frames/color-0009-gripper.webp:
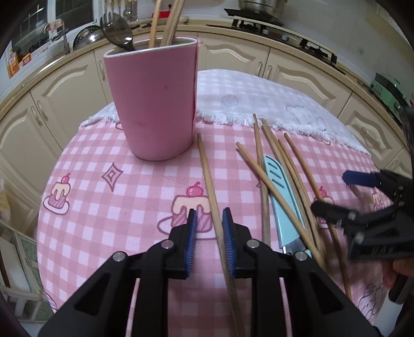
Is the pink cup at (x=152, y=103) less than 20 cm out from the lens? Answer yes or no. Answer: Yes
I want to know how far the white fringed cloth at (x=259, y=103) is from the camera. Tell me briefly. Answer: About 23.2 cm from the camera.
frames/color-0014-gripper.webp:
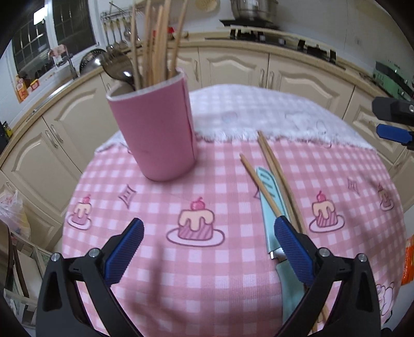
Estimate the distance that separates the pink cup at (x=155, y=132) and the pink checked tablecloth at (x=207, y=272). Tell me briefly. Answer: Looks like 13.1 cm.
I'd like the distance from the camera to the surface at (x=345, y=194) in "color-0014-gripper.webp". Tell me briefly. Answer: Estimated at 15.1 cm.
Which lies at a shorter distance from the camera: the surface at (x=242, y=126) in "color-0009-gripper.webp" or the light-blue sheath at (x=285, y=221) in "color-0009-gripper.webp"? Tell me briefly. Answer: The light-blue sheath at (x=285, y=221) in "color-0009-gripper.webp" is nearer.
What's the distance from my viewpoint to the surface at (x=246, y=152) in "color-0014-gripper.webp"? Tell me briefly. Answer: Looks like 20.4 cm.
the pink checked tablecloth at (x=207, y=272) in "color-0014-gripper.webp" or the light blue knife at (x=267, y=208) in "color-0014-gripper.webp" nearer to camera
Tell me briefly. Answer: Pretty sure it's the pink checked tablecloth.
